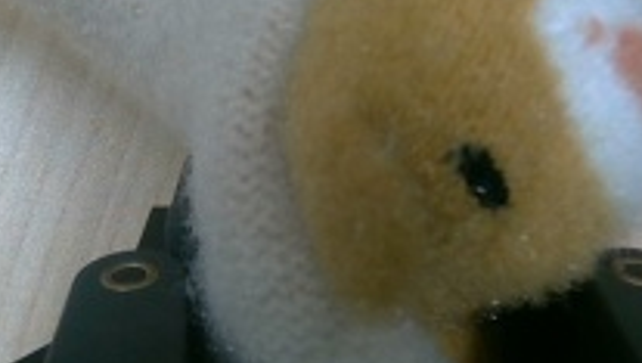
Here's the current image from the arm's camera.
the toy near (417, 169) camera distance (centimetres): 6.7
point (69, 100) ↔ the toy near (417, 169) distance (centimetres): 7.6
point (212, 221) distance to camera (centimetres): 7.1
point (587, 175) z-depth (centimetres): 6.7
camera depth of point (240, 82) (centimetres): 7.0
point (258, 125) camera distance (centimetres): 6.9
